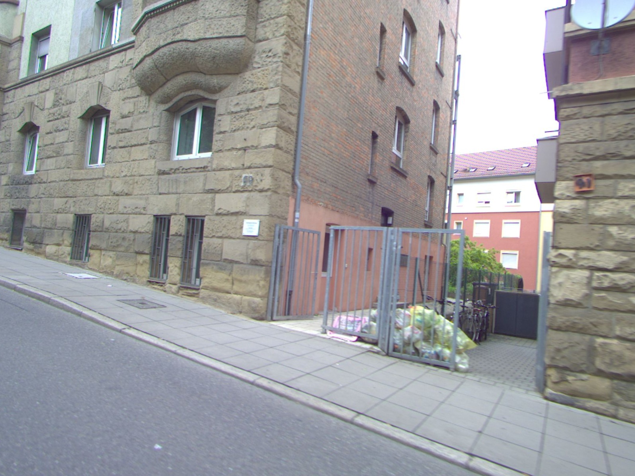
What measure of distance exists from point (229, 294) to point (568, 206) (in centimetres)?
606

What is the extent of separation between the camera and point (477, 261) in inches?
1186

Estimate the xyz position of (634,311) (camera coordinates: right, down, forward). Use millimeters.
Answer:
(3680, 821, 4393)

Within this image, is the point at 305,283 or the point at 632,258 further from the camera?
the point at 305,283

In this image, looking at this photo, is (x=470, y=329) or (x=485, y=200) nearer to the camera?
(x=470, y=329)

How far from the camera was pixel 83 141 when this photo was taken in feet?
39.4

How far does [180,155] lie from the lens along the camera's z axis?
9927mm

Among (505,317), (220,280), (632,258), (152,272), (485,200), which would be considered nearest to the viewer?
(632,258)

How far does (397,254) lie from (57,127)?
11766 mm

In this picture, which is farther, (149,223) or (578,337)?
(149,223)

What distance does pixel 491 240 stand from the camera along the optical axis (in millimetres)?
38104

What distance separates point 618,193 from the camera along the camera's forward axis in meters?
4.62

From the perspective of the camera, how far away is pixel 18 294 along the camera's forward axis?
24.7 feet

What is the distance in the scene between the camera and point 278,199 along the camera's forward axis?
781 centimetres

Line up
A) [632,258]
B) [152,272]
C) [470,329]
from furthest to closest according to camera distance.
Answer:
1. [470,329]
2. [152,272]
3. [632,258]

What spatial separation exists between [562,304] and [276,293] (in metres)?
4.82

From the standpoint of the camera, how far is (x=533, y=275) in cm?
3524

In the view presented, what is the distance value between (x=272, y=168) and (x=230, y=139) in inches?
54.8

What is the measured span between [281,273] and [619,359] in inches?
219

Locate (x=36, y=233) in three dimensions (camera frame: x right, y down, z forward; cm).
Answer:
(-878, -13, 1264)

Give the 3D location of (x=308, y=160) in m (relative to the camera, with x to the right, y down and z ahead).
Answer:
(-0.18, -1.66, 8.85)

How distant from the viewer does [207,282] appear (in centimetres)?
831

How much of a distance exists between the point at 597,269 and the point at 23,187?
1603 cm
